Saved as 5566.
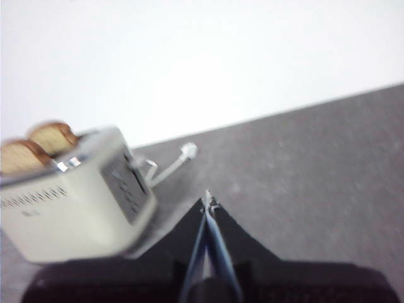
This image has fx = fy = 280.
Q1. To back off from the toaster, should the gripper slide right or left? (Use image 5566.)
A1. right

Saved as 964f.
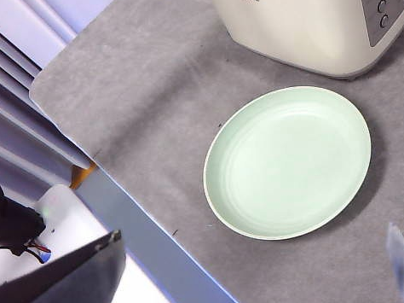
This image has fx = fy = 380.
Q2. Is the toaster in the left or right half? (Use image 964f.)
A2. right

